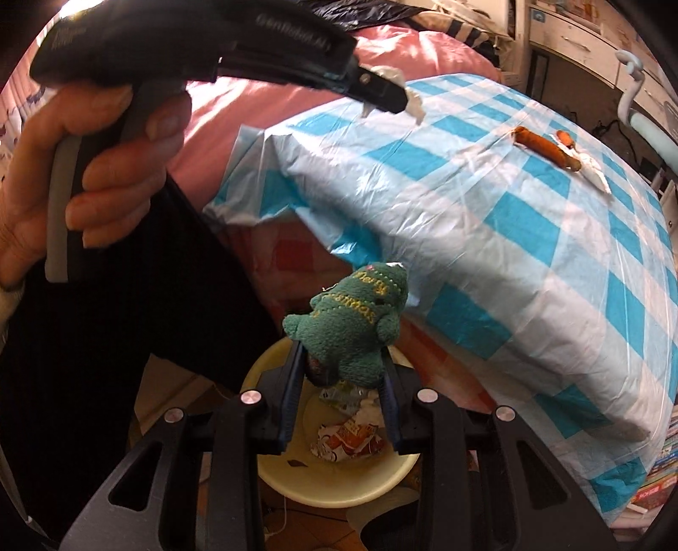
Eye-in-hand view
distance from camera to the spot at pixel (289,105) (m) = 0.28
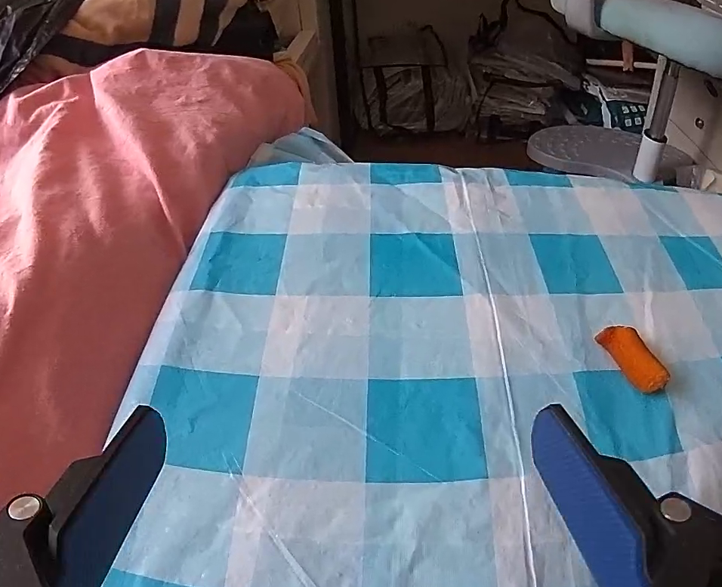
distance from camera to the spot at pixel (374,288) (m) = 0.27
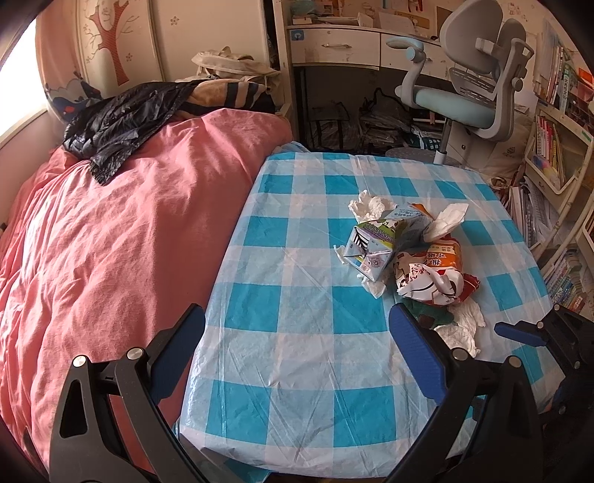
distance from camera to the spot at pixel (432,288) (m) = 0.17
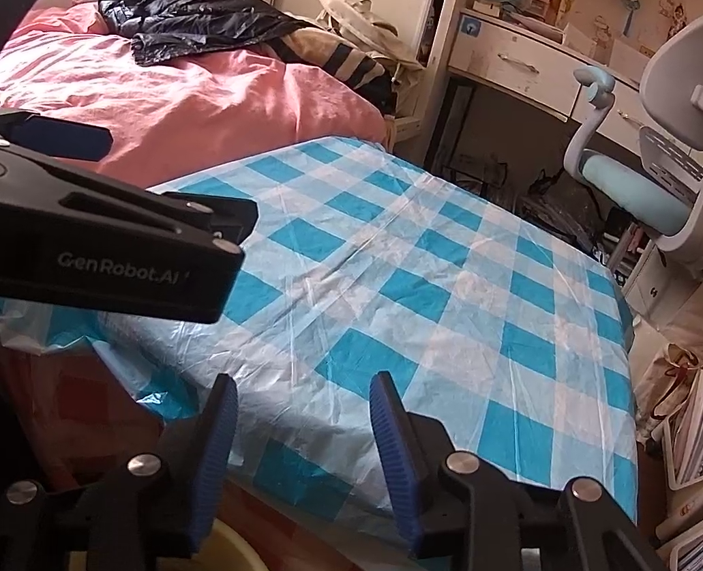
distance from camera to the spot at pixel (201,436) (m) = 0.09
